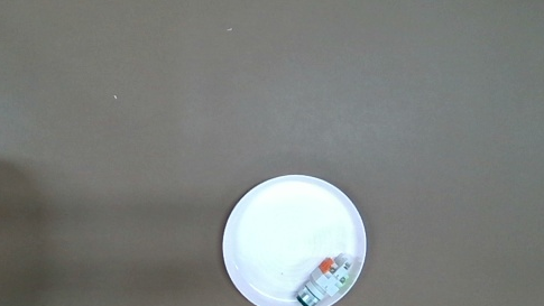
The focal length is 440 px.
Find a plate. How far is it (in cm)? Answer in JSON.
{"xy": [293, 221], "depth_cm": 56.6}
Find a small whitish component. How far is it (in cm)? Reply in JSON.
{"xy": [331, 276], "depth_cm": 54.6}
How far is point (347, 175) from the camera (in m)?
0.56
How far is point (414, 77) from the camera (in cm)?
54.5
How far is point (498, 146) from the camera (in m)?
0.56
